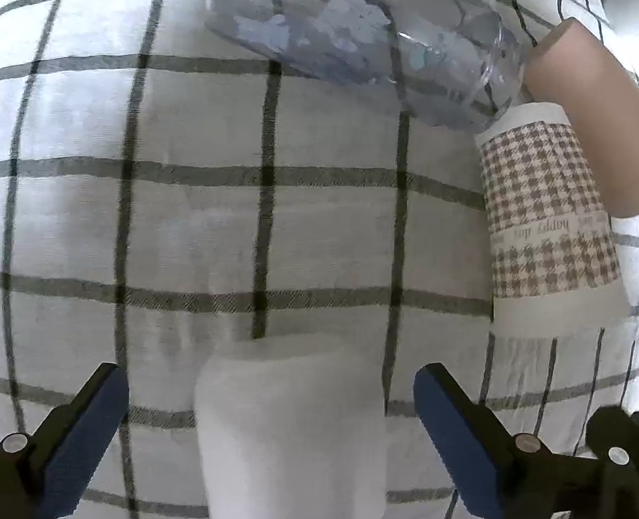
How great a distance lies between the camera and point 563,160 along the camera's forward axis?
12.4 cm

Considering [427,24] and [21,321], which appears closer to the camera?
[427,24]

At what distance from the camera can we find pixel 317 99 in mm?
157

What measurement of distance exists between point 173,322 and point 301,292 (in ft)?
0.182

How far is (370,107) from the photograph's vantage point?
162mm

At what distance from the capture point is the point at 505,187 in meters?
0.140

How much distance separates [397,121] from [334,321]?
0.320 ft

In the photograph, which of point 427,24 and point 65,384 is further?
point 65,384

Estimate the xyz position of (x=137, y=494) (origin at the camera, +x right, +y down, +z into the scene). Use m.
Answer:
(-0.085, 0.116, 0.138)

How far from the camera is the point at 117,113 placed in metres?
0.137

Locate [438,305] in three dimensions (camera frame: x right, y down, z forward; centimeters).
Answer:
(5.7, 2.2, 17.0)

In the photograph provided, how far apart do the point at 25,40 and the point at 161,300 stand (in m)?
0.162

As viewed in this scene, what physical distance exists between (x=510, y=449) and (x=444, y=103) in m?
0.122

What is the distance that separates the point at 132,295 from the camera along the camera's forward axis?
0.459 feet

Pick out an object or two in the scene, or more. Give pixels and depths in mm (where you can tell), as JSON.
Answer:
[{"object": "white cup", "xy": [289, 443]}, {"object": "clear bluish cup", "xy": [352, 31]}, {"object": "pink cup", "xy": [602, 114]}, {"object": "houndstooth paper cup", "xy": [548, 216], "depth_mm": 125}, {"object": "checked cloth", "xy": [94, 216], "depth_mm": 136}]

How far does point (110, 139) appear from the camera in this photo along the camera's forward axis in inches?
5.37

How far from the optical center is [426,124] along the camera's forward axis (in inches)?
6.59
